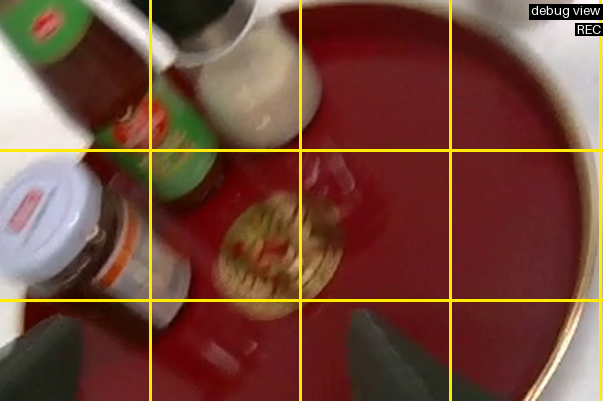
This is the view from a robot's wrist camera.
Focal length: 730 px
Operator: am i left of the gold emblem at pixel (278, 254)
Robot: Yep
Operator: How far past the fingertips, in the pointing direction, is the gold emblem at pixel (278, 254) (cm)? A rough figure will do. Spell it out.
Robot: Fifteen centimetres
